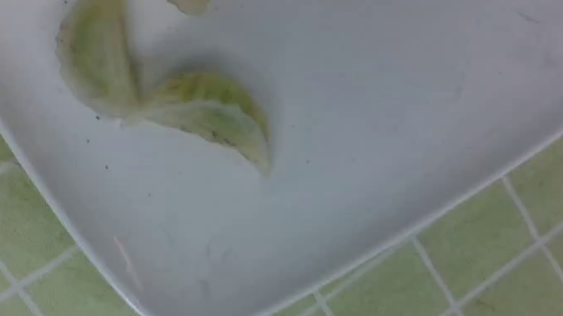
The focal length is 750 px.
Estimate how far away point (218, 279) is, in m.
0.291
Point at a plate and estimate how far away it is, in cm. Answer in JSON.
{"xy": [427, 42], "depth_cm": 30.1}
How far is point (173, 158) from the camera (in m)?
0.283
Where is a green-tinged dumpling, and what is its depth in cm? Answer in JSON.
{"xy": [93, 44], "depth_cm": 26.2}
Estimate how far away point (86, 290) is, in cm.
28.7
